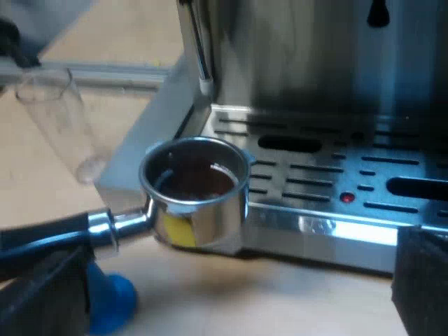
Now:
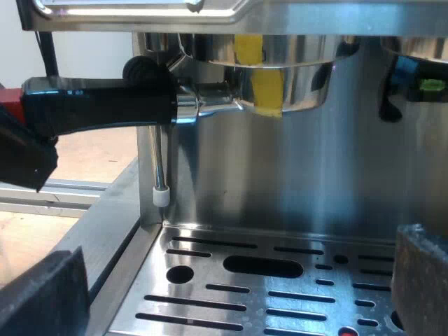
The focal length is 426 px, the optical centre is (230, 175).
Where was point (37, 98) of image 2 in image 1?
moved
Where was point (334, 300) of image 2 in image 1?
[342, 171]
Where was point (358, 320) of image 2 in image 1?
[359, 186]
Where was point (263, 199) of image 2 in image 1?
[293, 85]
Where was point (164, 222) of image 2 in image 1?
[213, 105]
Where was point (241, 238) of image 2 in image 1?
[276, 119]
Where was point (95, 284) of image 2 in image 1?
hidden
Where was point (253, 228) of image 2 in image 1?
[287, 109]
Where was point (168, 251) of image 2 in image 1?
[215, 132]
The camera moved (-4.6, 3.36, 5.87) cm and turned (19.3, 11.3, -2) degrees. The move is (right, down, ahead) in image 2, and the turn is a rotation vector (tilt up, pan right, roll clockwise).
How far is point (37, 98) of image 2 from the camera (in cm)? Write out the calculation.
Same point in image 1: it moved, so can't triangulate
Depth by eye ≈ 21.1 cm
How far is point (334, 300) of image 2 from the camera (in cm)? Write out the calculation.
Same point in image 1: (342, 171)
Lens distortion: small
Without the rotation = (342, 171) rotated by (-19.3, -11.3, 2) degrees = (256, 320)
Shift in x = 256 − 334 = -78 px
Pixels from centre = 256 − 230 = 26 px
Depth = (focal length × move right − pixels from centre × move ahead) / shift = (426 × (-4.6) − 26 × 5.87) / (-78) = (-1959.6 − 152.62) / (-78) = -2112.22 / (-78) = 27.1 cm
